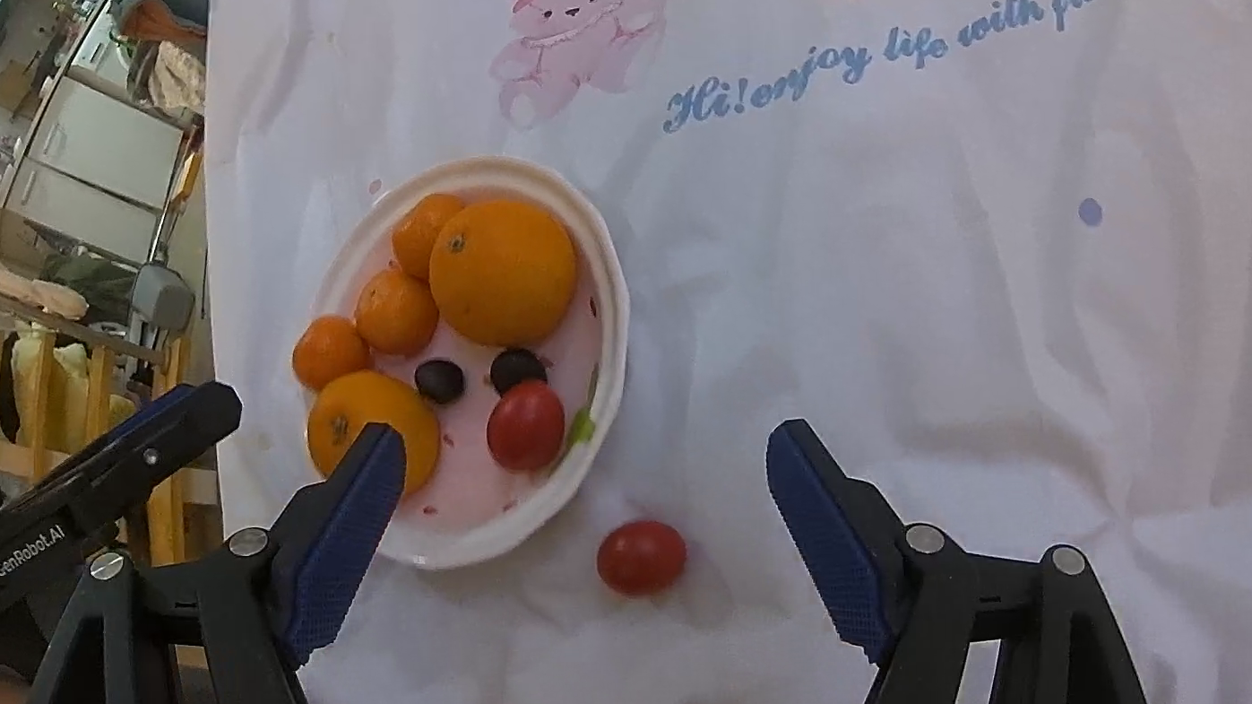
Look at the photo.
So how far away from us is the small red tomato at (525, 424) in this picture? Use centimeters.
Roughly 20.9 cm
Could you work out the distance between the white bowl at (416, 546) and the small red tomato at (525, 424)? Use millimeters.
Roughly 82 mm
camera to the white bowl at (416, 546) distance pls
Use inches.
Roughly 8.6 in
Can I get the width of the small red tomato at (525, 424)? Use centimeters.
Roughly 3.1 cm
